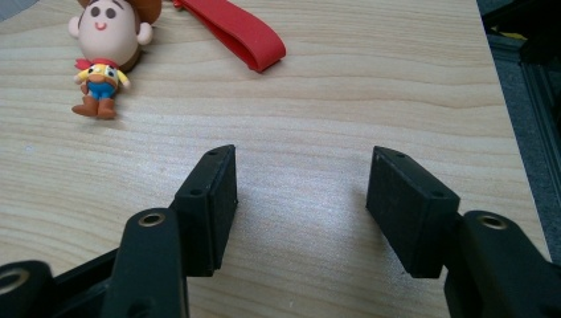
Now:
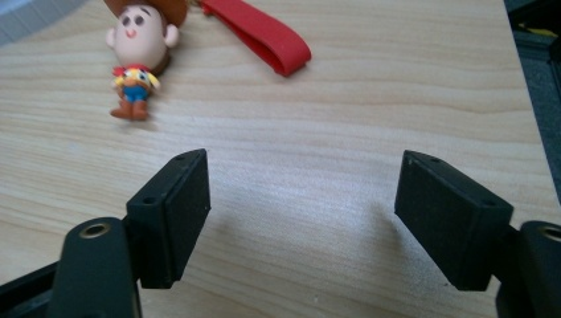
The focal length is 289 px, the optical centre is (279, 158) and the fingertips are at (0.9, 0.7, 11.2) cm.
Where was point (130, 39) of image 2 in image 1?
[99, 32]
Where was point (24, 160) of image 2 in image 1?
out of view
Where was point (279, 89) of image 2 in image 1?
[253, 85]
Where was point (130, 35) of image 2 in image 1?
[99, 28]
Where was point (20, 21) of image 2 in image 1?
out of view
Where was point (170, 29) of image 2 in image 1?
[143, 26]
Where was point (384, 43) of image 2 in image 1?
[360, 38]
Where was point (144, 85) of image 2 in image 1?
[112, 82]
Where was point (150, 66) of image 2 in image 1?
[119, 63]
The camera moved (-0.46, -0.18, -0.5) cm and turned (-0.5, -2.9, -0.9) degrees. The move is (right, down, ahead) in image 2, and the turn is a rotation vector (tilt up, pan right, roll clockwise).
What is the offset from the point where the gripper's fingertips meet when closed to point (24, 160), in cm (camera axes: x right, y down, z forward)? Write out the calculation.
Match in image 1: out of view, so can't triangulate
Estimated depth ≈ 12.7 cm
Right of the camera ≈ -11.4 cm
Down from the camera ≈ 0.1 cm
From the fingertips = (right, down, depth) - fingertips = (-11.4, 0.1, 12.7) - (0.9, 0.7, 11.2) = (-12.3, -0.6, 1.5) cm
Would closing now pinch that exact spot? no
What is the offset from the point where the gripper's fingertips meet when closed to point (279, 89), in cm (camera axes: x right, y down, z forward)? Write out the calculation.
Match in image 1: (253, 85)
Lens distortion: small
Without the rotation = (253, 85) rotated by (0.5, 2.9, 0.9) degrees = (269, 82)
Parallax in x = 269 - 279 = -10 px
Pixels from centre = 269 - 279 = -10 px
Depth = (focal length * move right - pixels from centre * move ahead) / parallax = (289 * (-0.46) - (-10) * (-0.5)) / (-10) = (-132.94 - 5) / (-10) = -137.94 / (-10) = 13.8 cm
Right of the camera = (x - centre x) * depth / focal length = (279 - 279) * 13.8 / 289 = 0.0 cm
Down from the camera = (y - centre y) * depth / focal length = (89 - 158) * 13.8 / 289 = -3.3 cm
From the fingertips = (right, down, depth) - fingertips = (0.0, -3.3, 13.8) - (0.9, 0.7, 11.2) = (-0.9, -4.0, 2.6) cm
Would closing now pinch that exact spot? no
